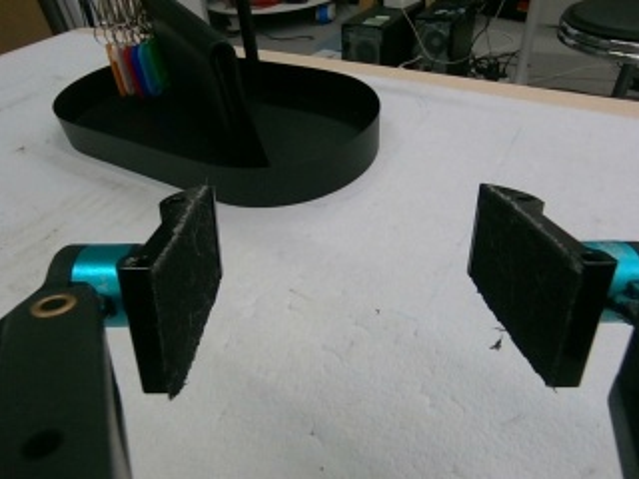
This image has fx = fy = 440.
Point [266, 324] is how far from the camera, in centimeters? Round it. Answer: Maybe 21 cm.
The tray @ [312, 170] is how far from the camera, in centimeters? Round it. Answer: Maybe 27 cm.
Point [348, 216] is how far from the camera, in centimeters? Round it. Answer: Maybe 27 cm.
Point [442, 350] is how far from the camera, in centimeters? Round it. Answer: Maybe 19 cm.
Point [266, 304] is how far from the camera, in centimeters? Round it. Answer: Maybe 22 cm.
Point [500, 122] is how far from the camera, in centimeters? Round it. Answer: Maybe 34 cm.
